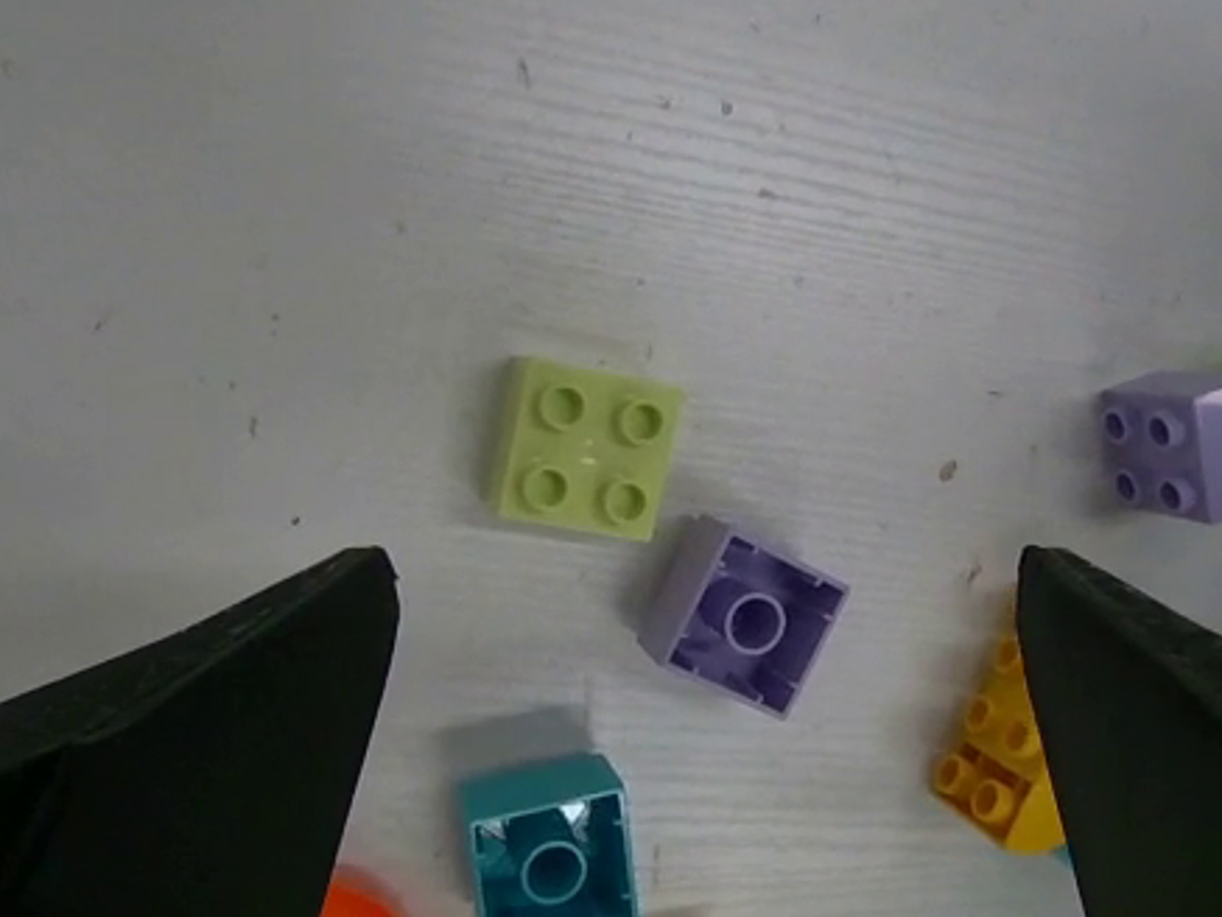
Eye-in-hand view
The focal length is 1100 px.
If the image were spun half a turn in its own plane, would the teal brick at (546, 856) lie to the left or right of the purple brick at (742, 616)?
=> right
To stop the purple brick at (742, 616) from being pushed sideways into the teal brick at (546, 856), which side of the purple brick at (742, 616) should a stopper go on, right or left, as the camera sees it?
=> left
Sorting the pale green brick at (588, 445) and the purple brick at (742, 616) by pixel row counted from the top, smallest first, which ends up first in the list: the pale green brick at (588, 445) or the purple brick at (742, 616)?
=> the pale green brick
